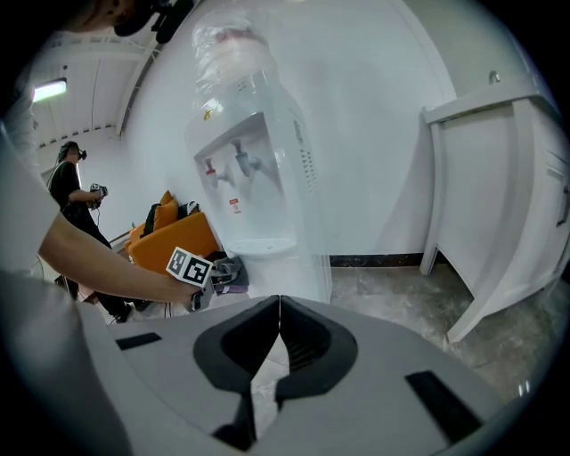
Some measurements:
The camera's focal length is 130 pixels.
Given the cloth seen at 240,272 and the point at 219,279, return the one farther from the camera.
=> The cloth seen at 240,272, by depth.
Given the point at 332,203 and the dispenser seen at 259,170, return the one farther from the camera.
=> The point at 332,203, by depth.
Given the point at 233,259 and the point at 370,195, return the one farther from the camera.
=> The point at 370,195, by depth.
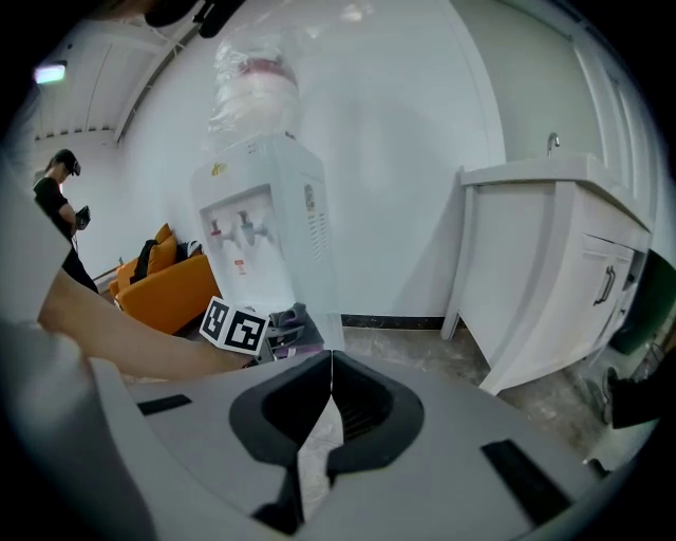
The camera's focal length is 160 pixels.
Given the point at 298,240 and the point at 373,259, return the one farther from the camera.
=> The point at 373,259, by depth.
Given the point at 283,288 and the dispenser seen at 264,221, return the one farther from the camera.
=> The point at 283,288, by depth.
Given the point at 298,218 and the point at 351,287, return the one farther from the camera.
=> The point at 351,287, by depth.
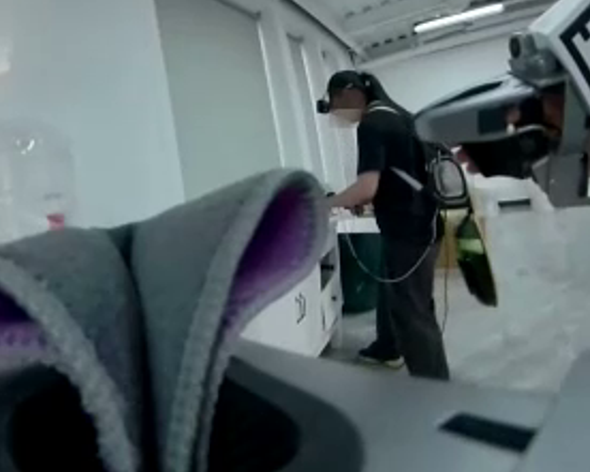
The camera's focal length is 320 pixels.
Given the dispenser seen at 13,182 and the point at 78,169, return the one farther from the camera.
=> The point at 78,169, by depth.
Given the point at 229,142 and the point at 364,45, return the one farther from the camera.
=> The point at 364,45, by depth.
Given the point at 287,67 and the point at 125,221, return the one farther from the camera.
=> The point at 287,67, by depth.
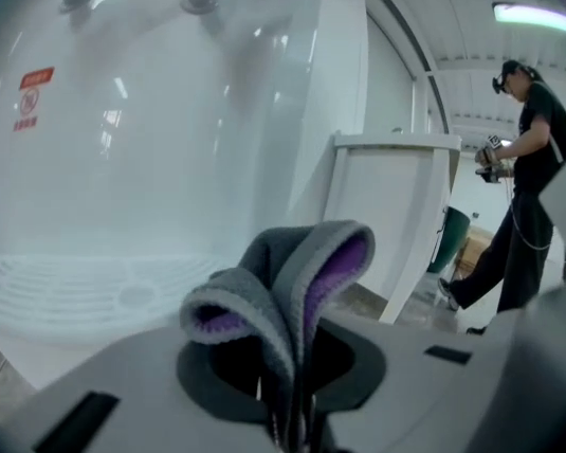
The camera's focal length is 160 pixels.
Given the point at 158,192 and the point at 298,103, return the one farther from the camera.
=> The point at 298,103, by depth.
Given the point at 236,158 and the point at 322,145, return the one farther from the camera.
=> The point at 322,145, by depth.
